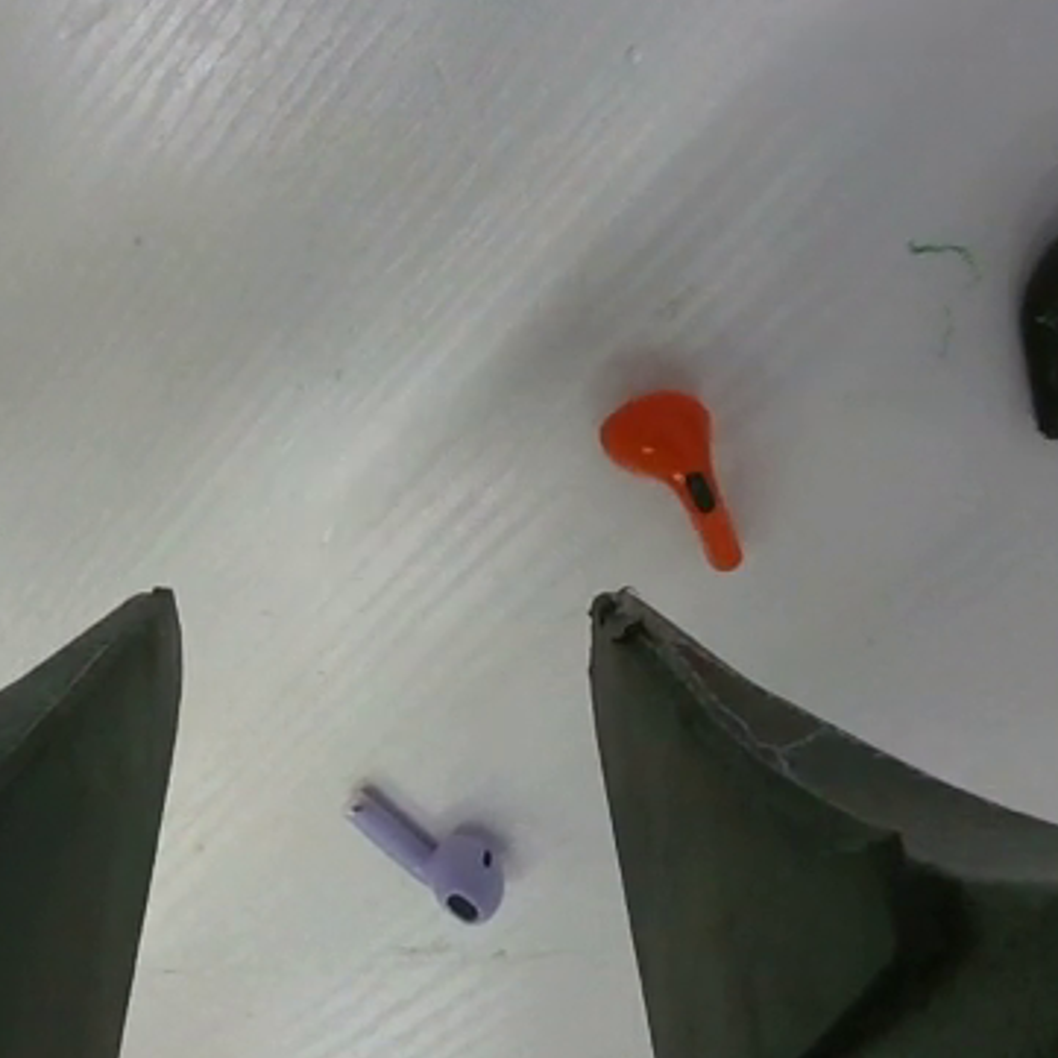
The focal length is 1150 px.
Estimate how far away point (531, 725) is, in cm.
20.3
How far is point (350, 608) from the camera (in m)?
0.200
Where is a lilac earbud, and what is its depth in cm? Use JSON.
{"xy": [461, 866], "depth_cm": 20.7}
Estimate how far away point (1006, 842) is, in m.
0.071
